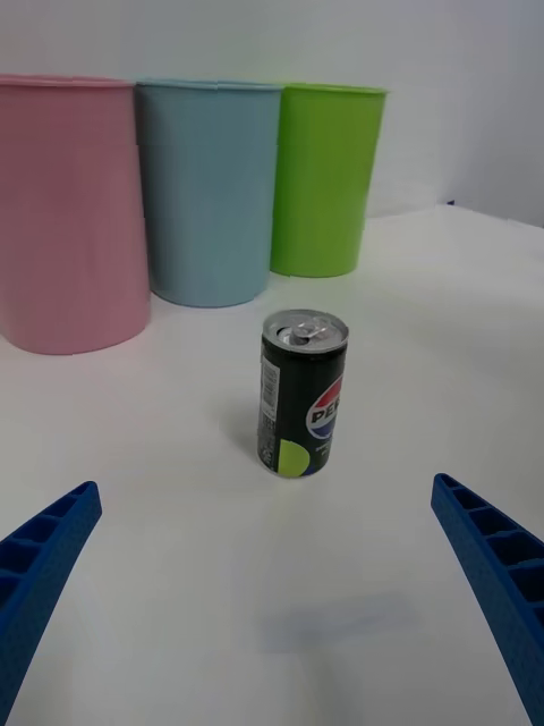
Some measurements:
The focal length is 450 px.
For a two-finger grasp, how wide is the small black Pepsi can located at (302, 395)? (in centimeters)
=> 5.1 centimeters
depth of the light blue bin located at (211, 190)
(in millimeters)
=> 445 millimeters
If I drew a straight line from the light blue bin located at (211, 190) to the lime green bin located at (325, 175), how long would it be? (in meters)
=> 0.162 meters
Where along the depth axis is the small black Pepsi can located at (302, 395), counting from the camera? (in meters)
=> 0.265 meters
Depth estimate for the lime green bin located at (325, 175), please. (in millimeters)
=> 532 millimeters
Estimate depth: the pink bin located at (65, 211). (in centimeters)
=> 35.8 centimeters
